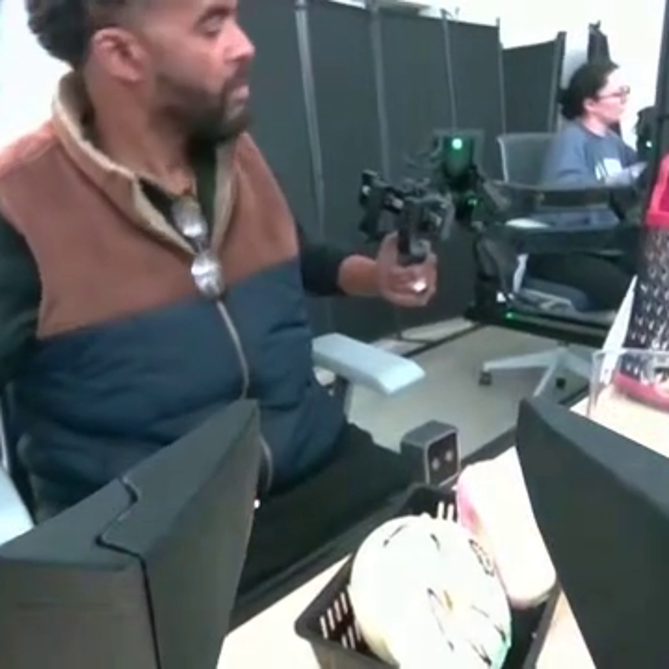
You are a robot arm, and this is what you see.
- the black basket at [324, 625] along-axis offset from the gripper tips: 6.0 inches
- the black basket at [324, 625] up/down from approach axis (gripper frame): down by 8.2 inches
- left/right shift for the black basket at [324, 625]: left by 0.9 inches
